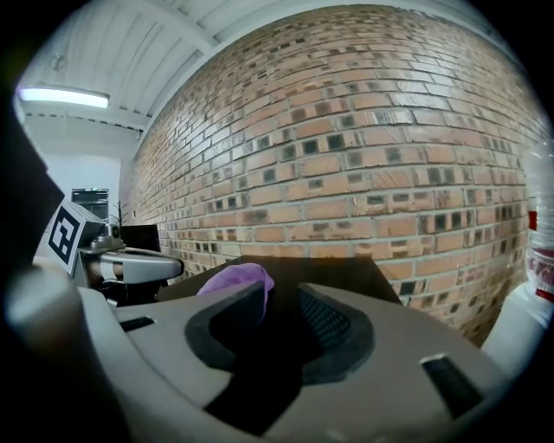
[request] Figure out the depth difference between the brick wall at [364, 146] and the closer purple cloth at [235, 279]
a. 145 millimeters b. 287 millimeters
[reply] a. 145 millimeters
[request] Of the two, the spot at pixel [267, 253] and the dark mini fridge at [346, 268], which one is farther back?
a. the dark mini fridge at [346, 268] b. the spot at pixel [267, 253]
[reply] b. the spot at pixel [267, 253]
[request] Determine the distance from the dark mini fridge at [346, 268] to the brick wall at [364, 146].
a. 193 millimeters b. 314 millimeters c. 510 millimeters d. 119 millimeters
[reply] b. 314 millimeters
